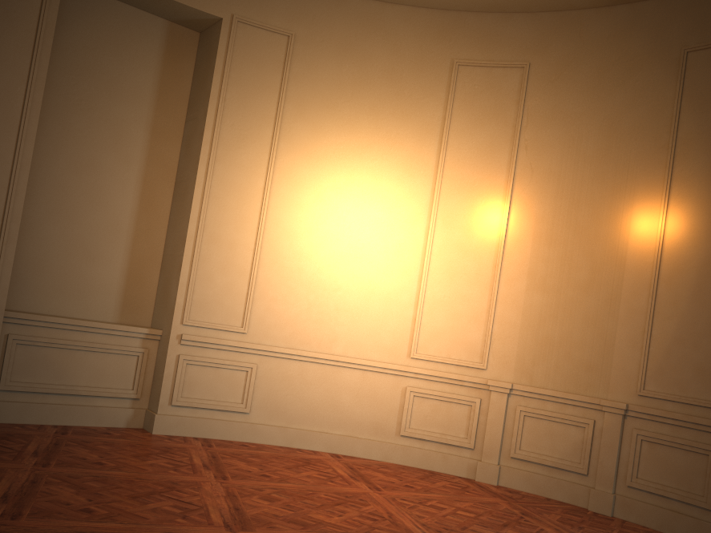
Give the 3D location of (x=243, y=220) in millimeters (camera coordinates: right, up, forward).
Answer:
(-1013, 418, 6542)

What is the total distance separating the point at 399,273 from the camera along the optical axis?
259 inches

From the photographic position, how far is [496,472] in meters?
5.99

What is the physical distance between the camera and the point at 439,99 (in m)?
6.71

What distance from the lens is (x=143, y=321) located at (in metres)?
6.70

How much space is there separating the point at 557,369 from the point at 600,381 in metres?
0.39

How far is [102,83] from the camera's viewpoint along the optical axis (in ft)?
21.3

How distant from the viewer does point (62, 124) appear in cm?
630

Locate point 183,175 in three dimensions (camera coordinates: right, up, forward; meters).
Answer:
(-1.57, 0.83, 6.69)

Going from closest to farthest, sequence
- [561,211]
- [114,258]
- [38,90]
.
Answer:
1. [38,90]
2. [561,211]
3. [114,258]

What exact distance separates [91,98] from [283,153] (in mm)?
1708

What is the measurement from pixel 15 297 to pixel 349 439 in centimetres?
309

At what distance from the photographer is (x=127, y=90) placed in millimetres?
6605

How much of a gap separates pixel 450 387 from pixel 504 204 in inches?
67.9

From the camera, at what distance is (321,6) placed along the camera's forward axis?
22.3ft

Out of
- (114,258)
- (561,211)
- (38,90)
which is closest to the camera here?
(38,90)

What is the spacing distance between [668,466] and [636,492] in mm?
339

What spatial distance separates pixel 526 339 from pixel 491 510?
164 cm

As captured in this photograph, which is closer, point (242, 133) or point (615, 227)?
point (615, 227)

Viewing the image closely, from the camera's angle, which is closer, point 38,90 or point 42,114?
point 38,90

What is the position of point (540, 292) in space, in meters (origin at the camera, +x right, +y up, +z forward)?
(1.61, -0.23, 6.11)

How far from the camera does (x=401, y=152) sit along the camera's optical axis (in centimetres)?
671

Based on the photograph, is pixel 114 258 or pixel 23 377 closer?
pixel 23 377
